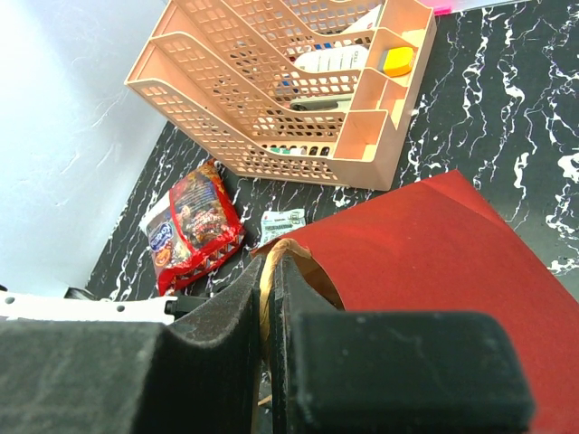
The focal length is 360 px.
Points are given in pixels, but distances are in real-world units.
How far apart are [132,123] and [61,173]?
20.7cm

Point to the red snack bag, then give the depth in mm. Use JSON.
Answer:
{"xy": [194, 227], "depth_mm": 637}

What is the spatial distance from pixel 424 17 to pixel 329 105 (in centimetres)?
21.4

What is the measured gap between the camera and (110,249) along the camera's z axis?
83.9 cm

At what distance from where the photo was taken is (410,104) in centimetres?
56.3

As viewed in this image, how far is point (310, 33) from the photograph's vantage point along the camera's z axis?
2.048 ft

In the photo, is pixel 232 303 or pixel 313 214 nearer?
pixel 232 303

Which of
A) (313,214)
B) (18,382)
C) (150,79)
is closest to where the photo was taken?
(18,382)

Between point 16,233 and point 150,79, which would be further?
point 16,233

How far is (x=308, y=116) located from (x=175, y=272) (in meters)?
0.357

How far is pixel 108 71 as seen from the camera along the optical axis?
32.30 inches

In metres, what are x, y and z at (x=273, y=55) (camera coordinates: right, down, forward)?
(-0.027, -0.271, 0.582)

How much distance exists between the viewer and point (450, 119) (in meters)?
0.537

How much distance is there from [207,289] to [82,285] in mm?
424

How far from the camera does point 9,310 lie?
0.279 metres

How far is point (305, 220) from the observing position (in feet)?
1.952

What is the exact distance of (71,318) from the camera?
289 mm

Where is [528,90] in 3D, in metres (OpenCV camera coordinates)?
(0.336, -0.182, 0.495)
